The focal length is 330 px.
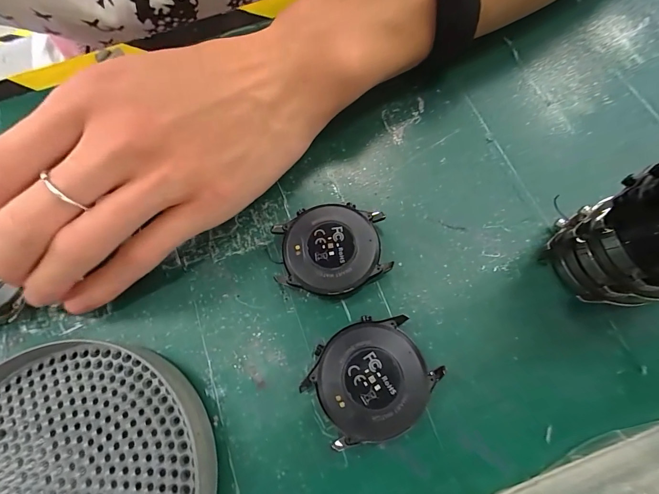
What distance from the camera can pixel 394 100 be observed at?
0.19 metres

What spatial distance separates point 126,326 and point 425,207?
0.15 meters

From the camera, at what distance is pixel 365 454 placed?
5.27 inches

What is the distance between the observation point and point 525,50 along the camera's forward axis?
19.7 cm

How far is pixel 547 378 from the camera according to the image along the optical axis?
13.9 cm

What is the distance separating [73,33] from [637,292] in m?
0.39

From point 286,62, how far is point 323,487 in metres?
0.18

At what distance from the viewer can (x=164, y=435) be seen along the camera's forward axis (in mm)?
134

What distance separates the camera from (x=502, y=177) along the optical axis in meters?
0.17

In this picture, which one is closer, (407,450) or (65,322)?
(407,450)

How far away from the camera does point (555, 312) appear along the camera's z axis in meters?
0.15

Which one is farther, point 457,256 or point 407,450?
point 457,256

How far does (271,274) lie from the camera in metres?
0.16

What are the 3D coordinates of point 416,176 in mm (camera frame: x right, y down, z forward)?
(45, -37, 175)

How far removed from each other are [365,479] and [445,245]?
10.6cm

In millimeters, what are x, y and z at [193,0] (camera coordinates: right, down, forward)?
(-101, -183, 248)

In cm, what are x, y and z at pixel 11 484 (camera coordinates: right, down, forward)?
(-12.4, 9.3, 13.1)

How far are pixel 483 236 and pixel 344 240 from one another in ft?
0.23

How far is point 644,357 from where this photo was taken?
0.461 ft

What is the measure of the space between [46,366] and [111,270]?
0.179 ft

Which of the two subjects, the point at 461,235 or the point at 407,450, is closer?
the point at 407,450
